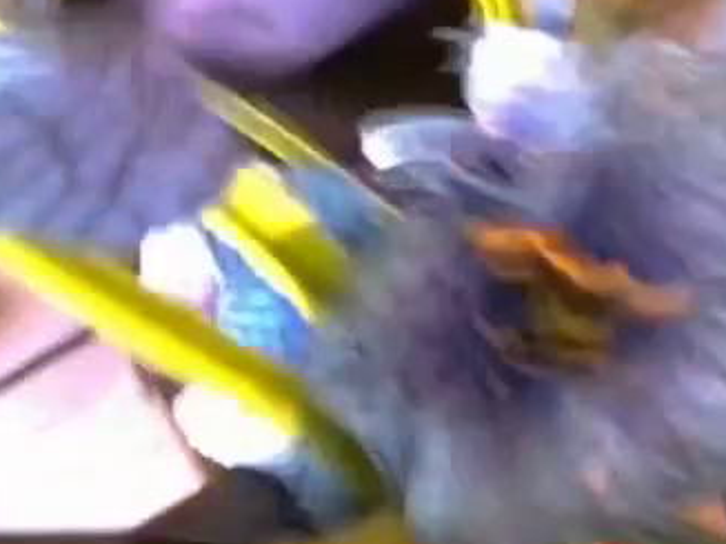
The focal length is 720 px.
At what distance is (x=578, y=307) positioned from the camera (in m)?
0.081

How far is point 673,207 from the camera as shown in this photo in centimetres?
7.9

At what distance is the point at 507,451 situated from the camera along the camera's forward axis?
75 mm

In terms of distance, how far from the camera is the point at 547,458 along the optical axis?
7.4 centimetres

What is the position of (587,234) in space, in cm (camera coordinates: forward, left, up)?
(8.1, -2.6, 0.4)

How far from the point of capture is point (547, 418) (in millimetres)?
76

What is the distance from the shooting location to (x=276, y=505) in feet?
0.211

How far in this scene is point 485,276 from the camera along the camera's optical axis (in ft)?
0.276

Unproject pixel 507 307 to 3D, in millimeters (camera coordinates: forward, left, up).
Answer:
(83, -17, -4)

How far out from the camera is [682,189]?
7.9cm

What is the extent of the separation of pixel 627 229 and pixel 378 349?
0.105 feet

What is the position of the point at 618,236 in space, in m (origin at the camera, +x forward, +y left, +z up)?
(0.080, -0.030, 0.004)

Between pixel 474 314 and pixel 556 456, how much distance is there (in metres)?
0.019

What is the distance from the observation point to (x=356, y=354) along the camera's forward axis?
0.084 m
